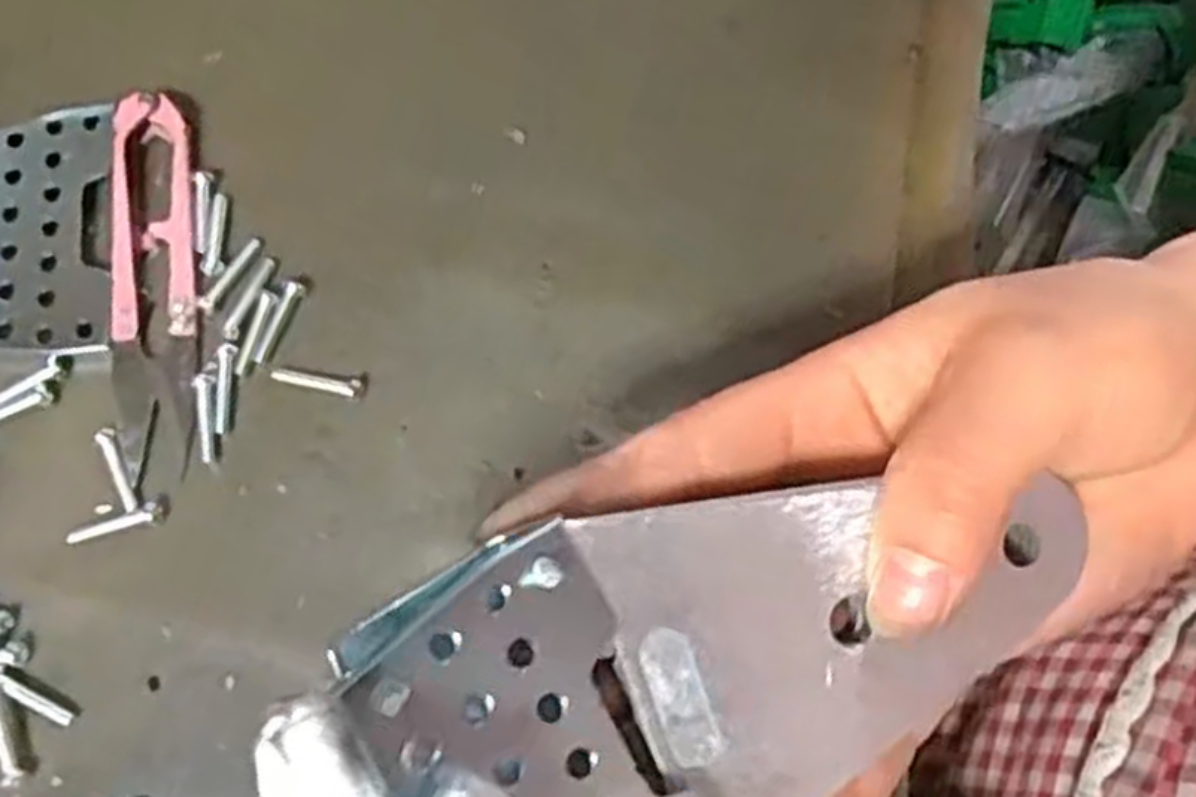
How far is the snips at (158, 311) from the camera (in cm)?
28.6
